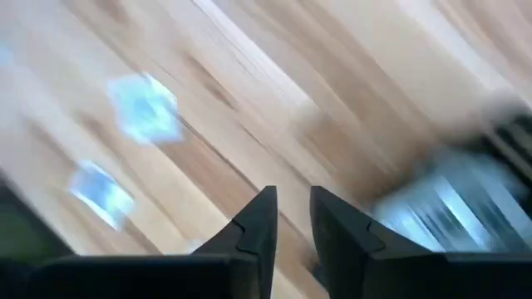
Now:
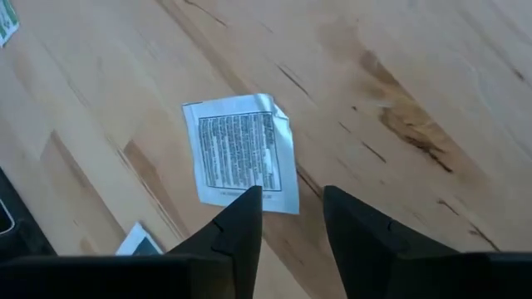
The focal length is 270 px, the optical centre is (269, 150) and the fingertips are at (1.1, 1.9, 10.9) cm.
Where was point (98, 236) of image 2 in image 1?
[55, 174]
